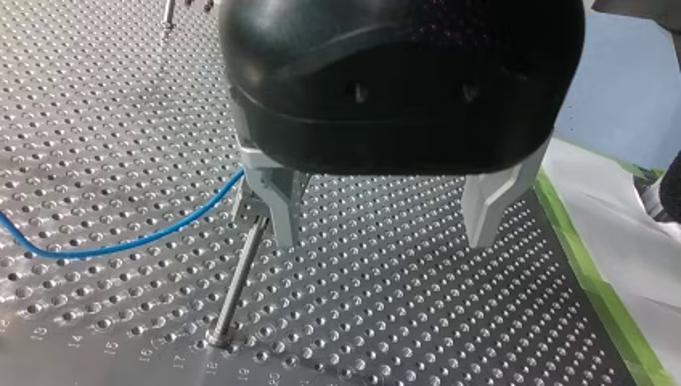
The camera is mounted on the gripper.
depth of the thin metal post at (240, 282)
In cm, please.
29.5 cm
which is deeper point (26, 131) or point (220, 367)
Point (26, 131)
I'd like the distance from the camera to point (163, 283). In cm, please.
34.3 cm
Determine the additional camera distance of point (595, 291) over point (71, 291). In cm, please.
22.5 cm
